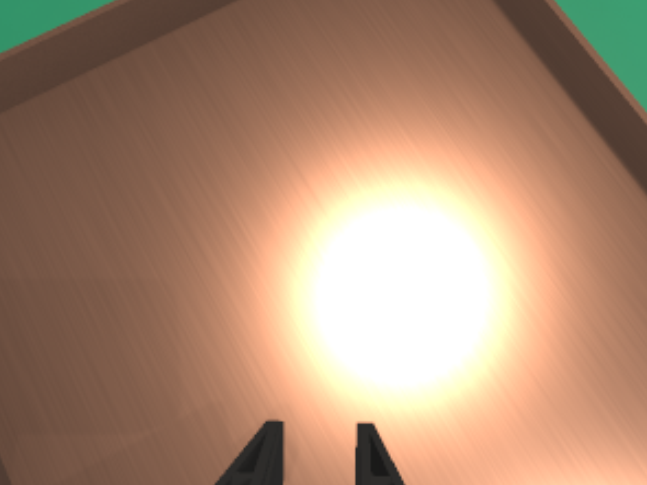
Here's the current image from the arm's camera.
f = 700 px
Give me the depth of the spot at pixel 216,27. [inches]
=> About 10in
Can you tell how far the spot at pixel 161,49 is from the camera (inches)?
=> About 10in
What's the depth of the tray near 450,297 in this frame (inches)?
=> About 8in
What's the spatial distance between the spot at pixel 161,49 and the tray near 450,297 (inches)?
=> About 5in
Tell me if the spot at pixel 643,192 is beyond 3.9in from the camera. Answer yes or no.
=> Yes
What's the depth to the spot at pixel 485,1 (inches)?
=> About 10in
